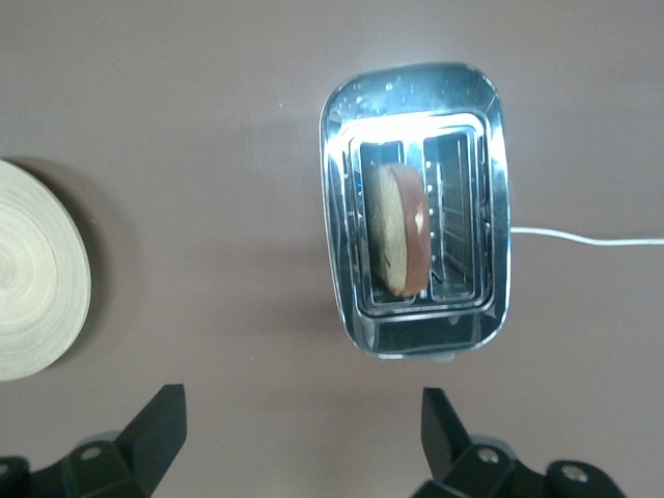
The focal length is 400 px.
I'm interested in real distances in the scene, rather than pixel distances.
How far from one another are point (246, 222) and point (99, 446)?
0.429 metres

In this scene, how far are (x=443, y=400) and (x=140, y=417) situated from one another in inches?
3.86

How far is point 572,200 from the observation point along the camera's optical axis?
1.667 ft

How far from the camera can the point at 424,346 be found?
35.7 centimetres

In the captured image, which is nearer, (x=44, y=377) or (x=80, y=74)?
(x=80, y=74)

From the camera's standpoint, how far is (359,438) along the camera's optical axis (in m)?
0.578

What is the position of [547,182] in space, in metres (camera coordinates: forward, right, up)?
(0.505, 0.269, 0.087)

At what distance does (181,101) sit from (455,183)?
35.5 centimetres

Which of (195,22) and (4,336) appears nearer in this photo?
(195,22)

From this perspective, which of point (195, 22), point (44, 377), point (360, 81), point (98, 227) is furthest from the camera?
point (44, 377)

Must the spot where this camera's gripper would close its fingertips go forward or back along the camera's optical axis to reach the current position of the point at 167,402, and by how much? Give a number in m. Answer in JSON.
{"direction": "back", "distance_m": 0.029}

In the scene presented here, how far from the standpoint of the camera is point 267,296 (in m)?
0.543

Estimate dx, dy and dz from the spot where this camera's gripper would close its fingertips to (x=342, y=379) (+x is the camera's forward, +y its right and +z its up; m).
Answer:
(0.398, 0.022, -0.120)

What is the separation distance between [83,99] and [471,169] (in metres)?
0.482

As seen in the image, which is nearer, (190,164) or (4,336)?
(190,164)

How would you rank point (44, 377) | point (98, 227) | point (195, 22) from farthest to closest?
1. point (44, 377)
2. point (98, 227)
3. point (195, 22)

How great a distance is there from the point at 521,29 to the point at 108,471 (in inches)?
22.27

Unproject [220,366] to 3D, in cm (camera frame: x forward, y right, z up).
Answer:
(56.4, -16.1, -16.4)

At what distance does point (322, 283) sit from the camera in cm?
53.8

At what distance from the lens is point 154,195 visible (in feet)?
1.721

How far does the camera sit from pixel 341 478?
59.1cm

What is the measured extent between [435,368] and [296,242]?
0.851ft

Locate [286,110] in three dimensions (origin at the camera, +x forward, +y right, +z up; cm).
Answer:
(50.0, -6.0, 17.5)

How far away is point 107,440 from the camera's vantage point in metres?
0.114

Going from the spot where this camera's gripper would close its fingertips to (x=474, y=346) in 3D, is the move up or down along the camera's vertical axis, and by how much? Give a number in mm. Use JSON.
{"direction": "down", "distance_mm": 25}

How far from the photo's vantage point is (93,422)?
23.15 inches

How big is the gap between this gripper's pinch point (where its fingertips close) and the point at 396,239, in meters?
0.170
